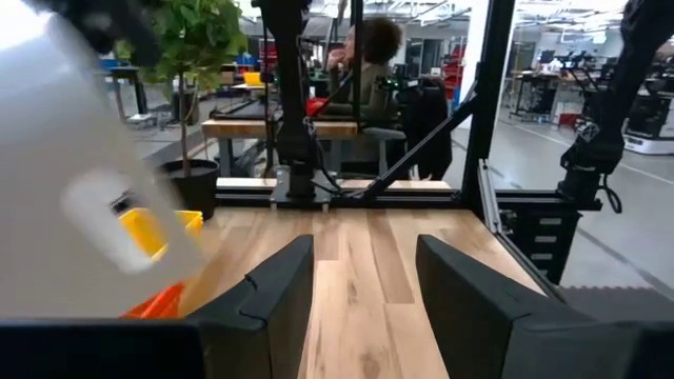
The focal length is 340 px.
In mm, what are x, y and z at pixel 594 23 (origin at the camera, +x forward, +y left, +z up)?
(4383, -3318, 2192)

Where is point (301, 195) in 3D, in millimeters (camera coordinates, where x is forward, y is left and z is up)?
(724, 79, -6)

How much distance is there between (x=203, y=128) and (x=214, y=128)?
0.168 feet

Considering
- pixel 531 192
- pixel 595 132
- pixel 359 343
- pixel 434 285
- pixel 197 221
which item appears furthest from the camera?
pixel 531 192

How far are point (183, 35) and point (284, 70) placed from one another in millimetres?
158

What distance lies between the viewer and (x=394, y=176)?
2.388ft

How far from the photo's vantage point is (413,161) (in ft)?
2.33

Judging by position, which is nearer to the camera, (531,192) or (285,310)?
(285,310)

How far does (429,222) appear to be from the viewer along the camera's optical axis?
2.201 ft

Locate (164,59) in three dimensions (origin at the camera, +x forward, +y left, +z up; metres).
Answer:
(0.516, 0.266, 0.202)

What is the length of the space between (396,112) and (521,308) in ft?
5.62

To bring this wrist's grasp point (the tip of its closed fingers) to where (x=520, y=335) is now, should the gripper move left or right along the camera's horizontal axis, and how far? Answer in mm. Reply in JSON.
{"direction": "right", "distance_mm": 20}

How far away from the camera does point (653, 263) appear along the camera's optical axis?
2.13 meters

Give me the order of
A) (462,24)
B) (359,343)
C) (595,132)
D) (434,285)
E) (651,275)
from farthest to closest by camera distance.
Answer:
(462,24) → (651,275) → (595,132) → (359,343) → (434,285)

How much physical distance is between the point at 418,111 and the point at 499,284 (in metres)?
1.69

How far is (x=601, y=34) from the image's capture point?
172.73 inches

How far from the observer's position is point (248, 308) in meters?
0.06

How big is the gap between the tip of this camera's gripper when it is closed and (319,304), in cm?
35.2

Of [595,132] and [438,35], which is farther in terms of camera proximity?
[438,35]

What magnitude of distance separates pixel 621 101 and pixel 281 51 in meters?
0.62

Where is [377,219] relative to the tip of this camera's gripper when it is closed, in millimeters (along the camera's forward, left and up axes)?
(569, -66, -35)

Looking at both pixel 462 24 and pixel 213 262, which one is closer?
pixel 213 262

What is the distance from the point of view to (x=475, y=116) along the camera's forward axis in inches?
26.21

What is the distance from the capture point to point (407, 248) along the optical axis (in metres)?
0.57

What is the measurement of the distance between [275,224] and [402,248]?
24.3 centimetres

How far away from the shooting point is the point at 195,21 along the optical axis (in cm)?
49.3

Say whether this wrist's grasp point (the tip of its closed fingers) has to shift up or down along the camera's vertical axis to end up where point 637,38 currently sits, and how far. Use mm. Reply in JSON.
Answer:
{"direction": "up", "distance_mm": 275}
